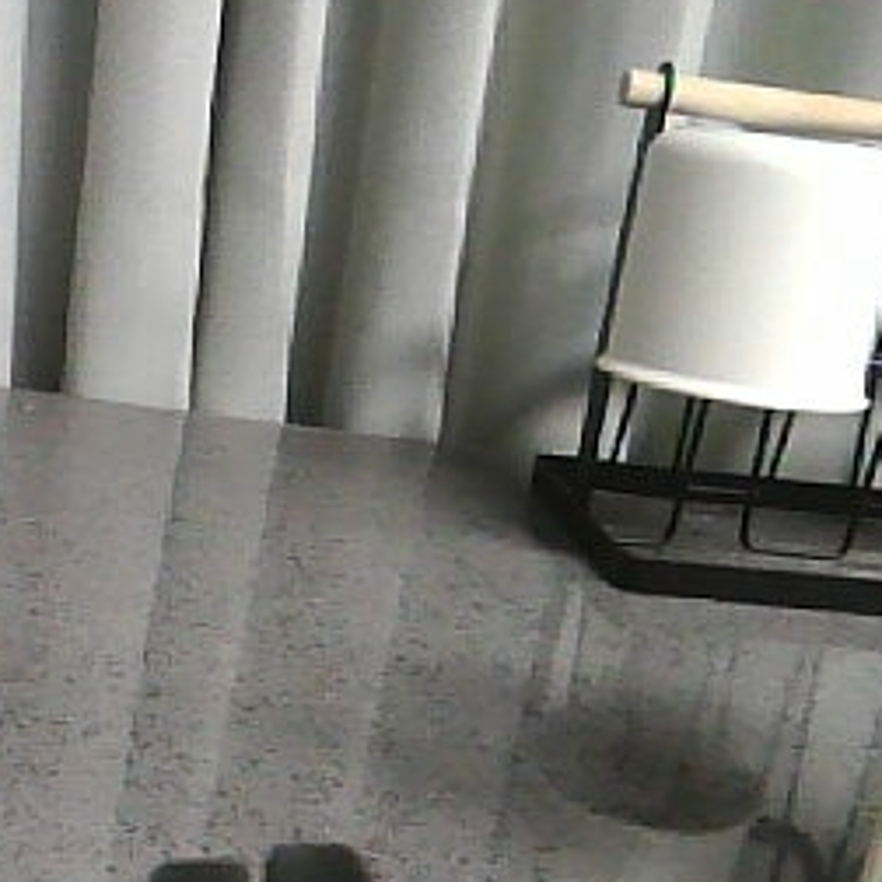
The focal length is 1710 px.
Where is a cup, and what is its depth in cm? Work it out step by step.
Location: (757, 257)
Edge pixels: (779, 408), (827, 143)
Size in pixels = sqrt((827 - 779)**2 + (408 - 143)**2) = 269 px
Real size ~ 8.9 cm
Depth = focal length * real size / size in pixels = 1710 * 8.9 / 269 = 56.6 cm
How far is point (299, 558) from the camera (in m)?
0.608
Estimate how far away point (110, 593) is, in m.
0.547
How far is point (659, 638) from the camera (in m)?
0.583
